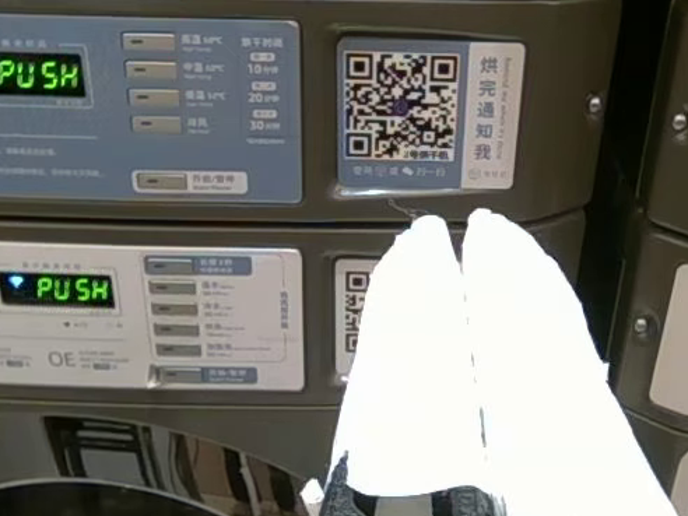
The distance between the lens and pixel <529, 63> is 494mm.
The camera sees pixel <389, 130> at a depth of 514mm.
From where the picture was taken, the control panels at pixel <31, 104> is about 506mm away.
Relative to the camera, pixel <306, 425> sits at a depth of 619mm.
